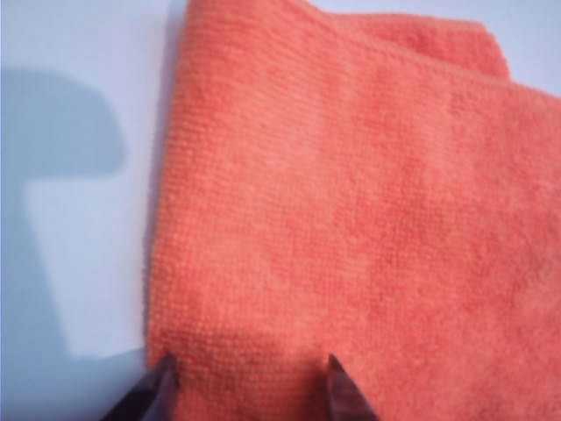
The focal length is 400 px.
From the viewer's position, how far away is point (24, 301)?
10.0 centimetres

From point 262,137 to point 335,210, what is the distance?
3.1cm

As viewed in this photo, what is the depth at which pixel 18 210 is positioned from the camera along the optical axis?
0.102 metres

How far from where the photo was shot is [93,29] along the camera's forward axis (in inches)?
4.48

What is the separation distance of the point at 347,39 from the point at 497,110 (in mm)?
59

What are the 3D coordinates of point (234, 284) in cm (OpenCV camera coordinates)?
(-1.4, 1.9, 10.2)

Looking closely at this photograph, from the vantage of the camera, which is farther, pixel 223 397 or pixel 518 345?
pixel 518 345

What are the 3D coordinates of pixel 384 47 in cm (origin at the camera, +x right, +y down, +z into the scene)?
(3.1, -5.3, 12.9)

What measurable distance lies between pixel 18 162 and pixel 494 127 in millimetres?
145

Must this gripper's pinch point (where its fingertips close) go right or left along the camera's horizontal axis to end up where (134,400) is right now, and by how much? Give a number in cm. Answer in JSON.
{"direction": "left", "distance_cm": 2.1}

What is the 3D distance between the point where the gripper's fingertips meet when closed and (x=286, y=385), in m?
0.015

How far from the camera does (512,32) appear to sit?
170mm

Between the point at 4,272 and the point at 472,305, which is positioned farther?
the point at 472,305

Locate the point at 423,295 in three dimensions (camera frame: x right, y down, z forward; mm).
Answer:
(42, 26, 124)

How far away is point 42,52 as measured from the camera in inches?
4.28

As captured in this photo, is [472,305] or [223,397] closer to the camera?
[223,397]

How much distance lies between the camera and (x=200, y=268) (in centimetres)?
10.0

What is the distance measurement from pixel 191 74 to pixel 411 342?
0.099 metres

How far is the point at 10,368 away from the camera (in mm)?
97

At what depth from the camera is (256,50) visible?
0.353 feet

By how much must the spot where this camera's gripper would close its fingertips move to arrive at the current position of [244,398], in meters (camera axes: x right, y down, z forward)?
(-0.002, 0.010, 0.007)

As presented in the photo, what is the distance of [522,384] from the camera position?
0.414 ft

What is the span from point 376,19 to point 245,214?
0.277 feet

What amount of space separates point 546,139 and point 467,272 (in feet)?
0.194
